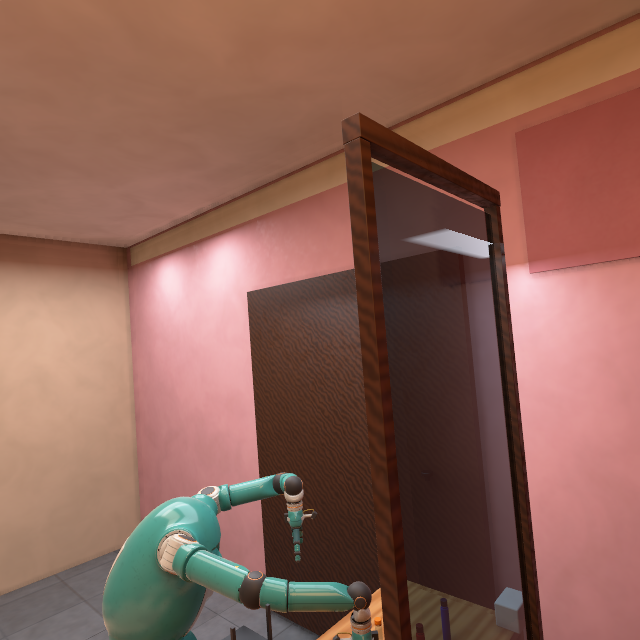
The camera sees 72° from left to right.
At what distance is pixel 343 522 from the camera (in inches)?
96.37

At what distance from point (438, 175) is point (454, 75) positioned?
3.507 feet

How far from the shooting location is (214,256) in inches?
131.26

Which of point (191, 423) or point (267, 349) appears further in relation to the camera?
point (191, 423)

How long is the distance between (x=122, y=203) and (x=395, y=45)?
7.298ft

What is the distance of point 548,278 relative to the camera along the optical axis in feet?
5.840

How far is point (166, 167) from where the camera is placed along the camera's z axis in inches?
100.79

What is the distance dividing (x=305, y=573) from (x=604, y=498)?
1.752 metres

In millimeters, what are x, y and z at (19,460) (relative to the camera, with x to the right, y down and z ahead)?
(-2409, 1127, 3519)

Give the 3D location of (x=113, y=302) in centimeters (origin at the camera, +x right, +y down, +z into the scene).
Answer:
(-197.0, -16.7, 418.7)

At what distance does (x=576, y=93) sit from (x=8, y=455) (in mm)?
4345

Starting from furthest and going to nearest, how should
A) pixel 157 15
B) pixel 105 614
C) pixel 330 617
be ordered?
1. pixel 330 617
2. pixel 105 614
3. pixel 157 15

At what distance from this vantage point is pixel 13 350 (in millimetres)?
3559

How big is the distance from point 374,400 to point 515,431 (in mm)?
742

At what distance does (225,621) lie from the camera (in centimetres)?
281.7

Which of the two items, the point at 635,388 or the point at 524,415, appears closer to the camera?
the point at 635,388

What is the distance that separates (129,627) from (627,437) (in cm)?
186.8

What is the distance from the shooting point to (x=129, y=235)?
3910 mm

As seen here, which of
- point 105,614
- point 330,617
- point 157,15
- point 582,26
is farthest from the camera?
point 330,617

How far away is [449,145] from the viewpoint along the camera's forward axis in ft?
6.756

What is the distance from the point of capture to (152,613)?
146.7cm

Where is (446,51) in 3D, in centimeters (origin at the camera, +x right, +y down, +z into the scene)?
(49.2, -104.4, 170.6)
